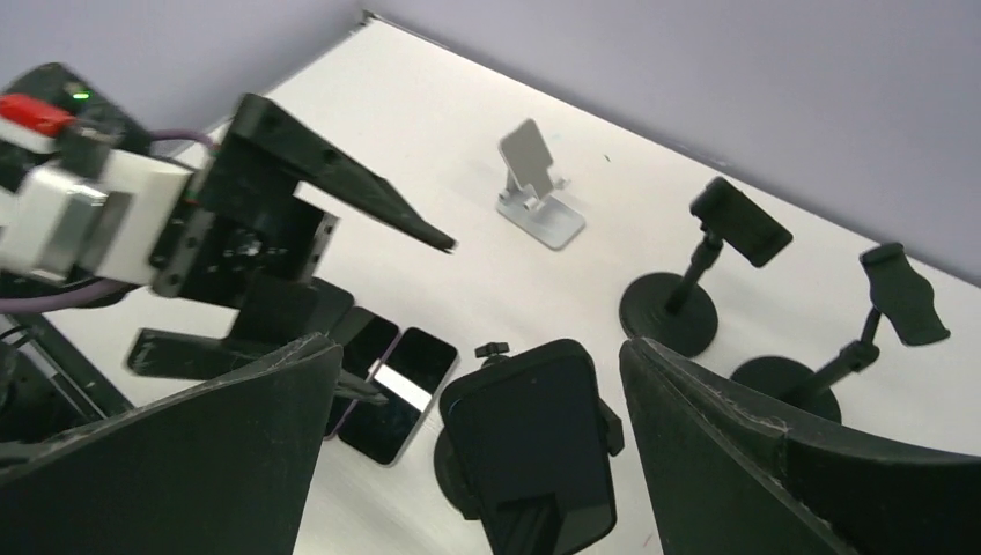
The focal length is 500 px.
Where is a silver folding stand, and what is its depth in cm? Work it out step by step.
Pixel: (529, 207)
Edges: (502, 139), (560, 248)
Apparent size = sqrt((560 - 502)^2 + (248 - 139)^2) = 123 px
Real size: about 15.8 cm
Distance = focal length * real size / apparent size = 500 * 15.8 / 123 = 64.2 cm
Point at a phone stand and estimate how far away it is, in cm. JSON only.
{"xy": [777, 376], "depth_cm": 53.2}
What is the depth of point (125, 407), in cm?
53.6
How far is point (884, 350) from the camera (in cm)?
56.2
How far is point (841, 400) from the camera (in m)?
0.53
